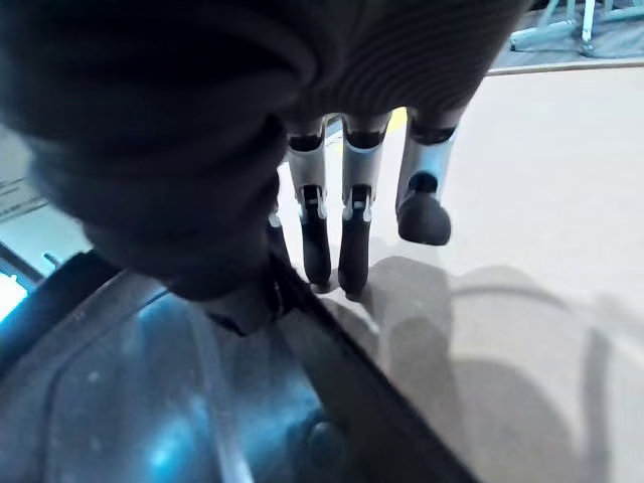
How far from the camera would you say the surface at column 309, row 134 is?
[A] 11 cm
[B] 19 cm
A
How far from the camera would you say the surface at column 413, row 148 is?
[A] 5 cm
[B] 11 cm
B
How far from the camera would you say the surface at column 315, row 123 is?
[A] 6 cm
[B] 10 cm
B
How far from the camera would you say the surface at column 303, row 318 is?
[A] 6 cm
[B] 12 cm
B
